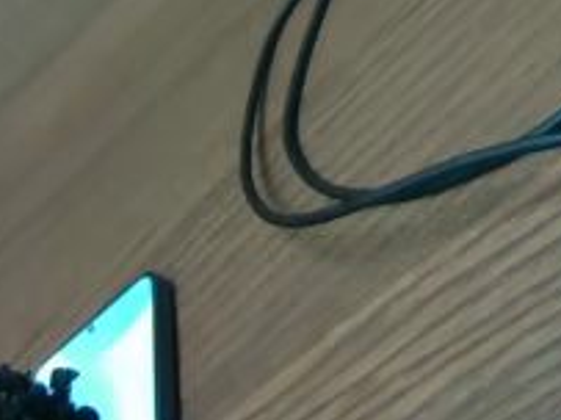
Quick one: depth of the point at (559, 236) in inches? A rough figure will do. -> 10 in.
In the actual world, the point at (316, 134) is how far from the point at (59, 23) in inches? A rough figure will do. -> 13 in.
In this image, which is closer: the point at (31, 164) or the point at (167, 261)? -> The point at (167, 261).
For the log: distance between the point at (31, 164) and the point at (360, 390) in inches? A rough figure will do. -> 13 in.
